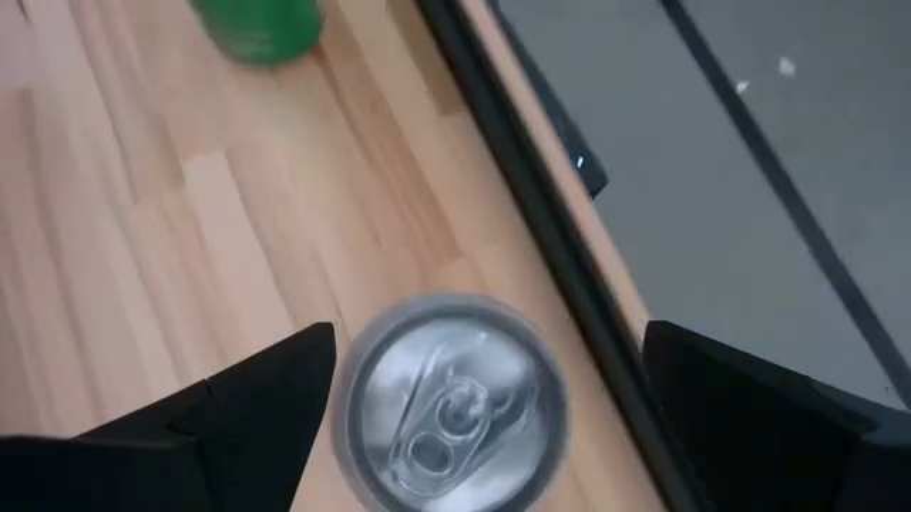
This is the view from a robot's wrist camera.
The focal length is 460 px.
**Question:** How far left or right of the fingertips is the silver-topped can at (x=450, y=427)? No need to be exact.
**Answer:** 1 centimetre left

